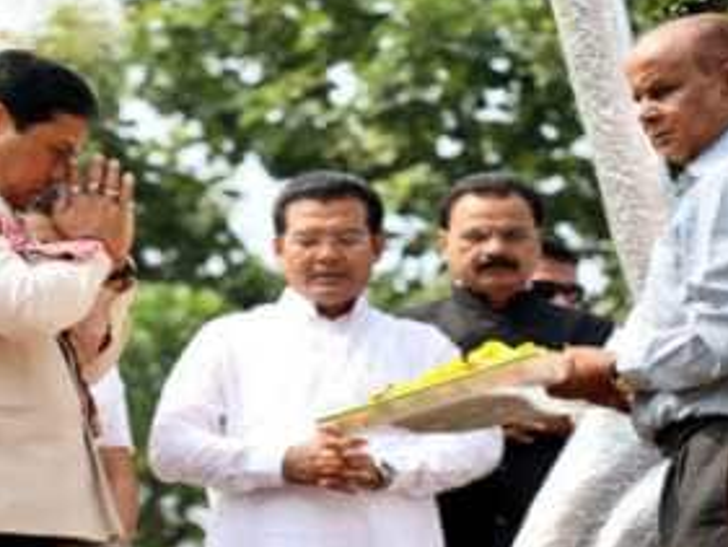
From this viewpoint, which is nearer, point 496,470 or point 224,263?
point 496,470

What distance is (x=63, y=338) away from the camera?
226 inches

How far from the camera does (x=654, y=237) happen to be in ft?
21.4

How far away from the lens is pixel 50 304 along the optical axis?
17.1 feet

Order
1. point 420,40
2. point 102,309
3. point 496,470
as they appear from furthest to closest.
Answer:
point 420,40 → point 496,470 → point 102,309

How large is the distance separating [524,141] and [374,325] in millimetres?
10222

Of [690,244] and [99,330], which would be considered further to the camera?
[99,330]

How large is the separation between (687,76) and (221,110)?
13137mm

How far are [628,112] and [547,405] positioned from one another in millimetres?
1695

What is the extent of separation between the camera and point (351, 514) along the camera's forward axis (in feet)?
21.9

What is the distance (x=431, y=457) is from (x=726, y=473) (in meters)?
2.04

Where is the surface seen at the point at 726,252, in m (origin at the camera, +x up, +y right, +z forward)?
(0.03, 0.52, 4.54)

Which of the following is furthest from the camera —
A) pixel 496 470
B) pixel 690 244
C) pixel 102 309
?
pixel 496 470

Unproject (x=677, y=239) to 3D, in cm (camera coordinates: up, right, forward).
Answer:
(5, 46, 466)

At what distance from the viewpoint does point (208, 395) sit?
682 cm

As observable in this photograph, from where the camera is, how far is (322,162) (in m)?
17.2

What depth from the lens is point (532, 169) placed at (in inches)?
664

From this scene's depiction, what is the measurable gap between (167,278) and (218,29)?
1.46m

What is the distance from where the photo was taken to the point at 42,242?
5.55 metres

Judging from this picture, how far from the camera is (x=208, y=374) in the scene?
684 centimetres

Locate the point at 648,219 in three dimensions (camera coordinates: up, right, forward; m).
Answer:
(0.11, 0.59, 6.57)

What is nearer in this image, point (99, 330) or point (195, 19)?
point (99, 330)

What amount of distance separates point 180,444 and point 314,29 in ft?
36.0
